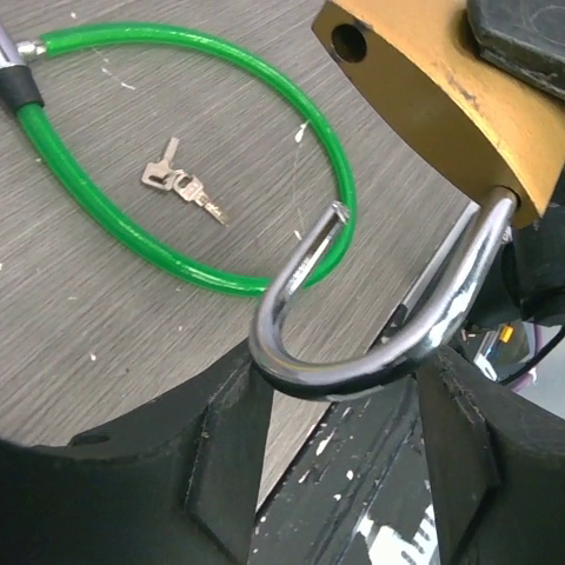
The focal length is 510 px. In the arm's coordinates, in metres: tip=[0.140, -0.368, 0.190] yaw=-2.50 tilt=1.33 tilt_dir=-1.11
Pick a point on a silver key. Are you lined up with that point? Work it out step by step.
Silver key: at (188, 187)
Going straight down, the gripper lands at: (162, 417)
Gap right in the image: about -0.005 m, after correcting for the viewing angle (in raw pixels, the point is right of the landing spot)
Gap up in the image: about 0.141 m
Image right, in the arm's axes = (cos(yaw), sin(yaw)) = (cos(-2.50), sin(-2.50)) = (-0.801, -0.598)
Image up, in the arm's axes = (-sin(yaw), cos(yaw)) = (0.598, -0.801)
Move = gap right * image right + gap up * image up = -0.005 * (-0.801, -0.598) + 0.141 * (0.598, -0.801) = (0.088, -0.110) m
Target = tip + move = (0.140, -0.368) + (0.088, -0.110) = (0.228, -0.478) m
Length of the move = sqrt(0.088^2 + (-0.110)^2) = 0.141 m
Lined up (within 0.02 m)? 0.141 >= 0.02, so no
